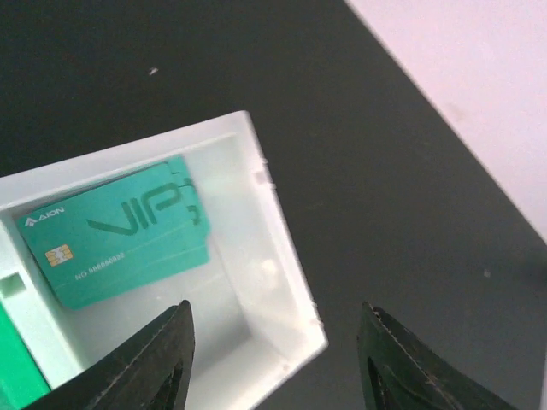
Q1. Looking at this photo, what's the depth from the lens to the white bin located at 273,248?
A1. 7.2 in

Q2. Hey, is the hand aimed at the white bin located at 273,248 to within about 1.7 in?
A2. yes

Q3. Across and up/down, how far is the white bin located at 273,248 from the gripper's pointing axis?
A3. 0.1 in to the left; 1.1 in down

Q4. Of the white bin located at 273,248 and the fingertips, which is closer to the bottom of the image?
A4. the fingertips

